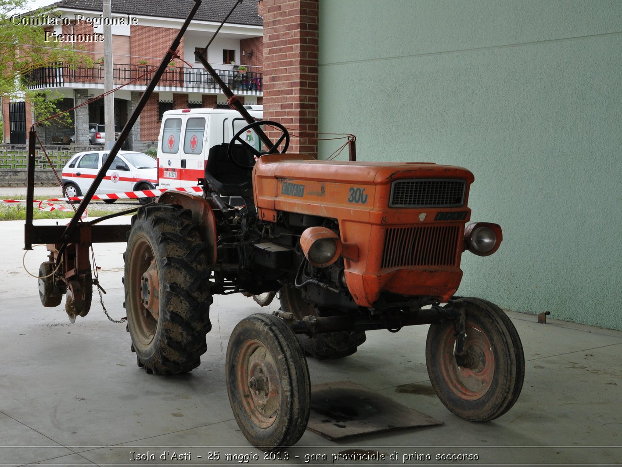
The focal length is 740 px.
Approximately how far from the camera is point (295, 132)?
28.4ft

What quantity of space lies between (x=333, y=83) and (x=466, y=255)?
2.64m

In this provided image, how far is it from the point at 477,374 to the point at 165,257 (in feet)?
6.37

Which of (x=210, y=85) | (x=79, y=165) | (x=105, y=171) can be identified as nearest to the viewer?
(x=105, y=171)

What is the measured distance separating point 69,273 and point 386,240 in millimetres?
3026

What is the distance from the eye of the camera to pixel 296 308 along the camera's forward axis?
5.63m

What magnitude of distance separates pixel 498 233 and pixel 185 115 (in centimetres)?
1120

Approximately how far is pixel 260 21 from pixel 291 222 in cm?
3613

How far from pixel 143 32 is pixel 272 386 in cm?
3368

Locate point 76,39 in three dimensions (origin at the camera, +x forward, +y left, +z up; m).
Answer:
(31.53, 10.02, 8.30)

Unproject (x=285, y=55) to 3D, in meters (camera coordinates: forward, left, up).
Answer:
(8.66, 0.30, 2.09)

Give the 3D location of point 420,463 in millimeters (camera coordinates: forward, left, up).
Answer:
(3485, -515, -1083)

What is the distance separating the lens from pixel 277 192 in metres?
4.23

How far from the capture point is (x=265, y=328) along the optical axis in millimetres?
3549

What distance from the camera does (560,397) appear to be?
443cm

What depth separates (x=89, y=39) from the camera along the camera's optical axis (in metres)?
31.8

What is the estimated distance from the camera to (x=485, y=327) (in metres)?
3.96

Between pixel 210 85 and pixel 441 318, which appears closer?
pixel 441 318

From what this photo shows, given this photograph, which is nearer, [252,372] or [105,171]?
[252,372]

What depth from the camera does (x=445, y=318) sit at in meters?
4.06

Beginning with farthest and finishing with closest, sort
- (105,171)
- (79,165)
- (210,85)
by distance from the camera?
(210,85) > (79,165) > (105,171)

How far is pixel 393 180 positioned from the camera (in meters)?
3.48
